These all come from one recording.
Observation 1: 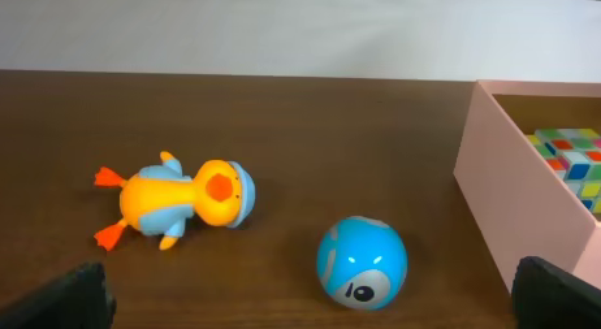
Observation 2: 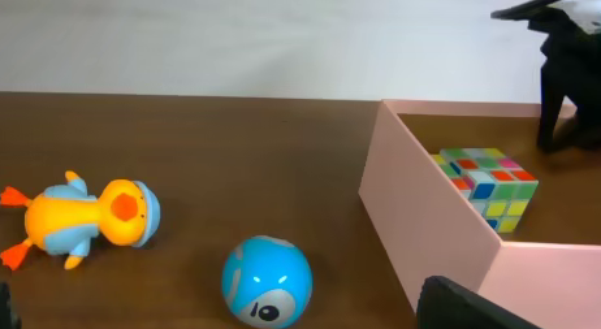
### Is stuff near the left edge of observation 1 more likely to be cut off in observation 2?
yes

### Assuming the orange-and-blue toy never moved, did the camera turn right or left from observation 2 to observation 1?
left

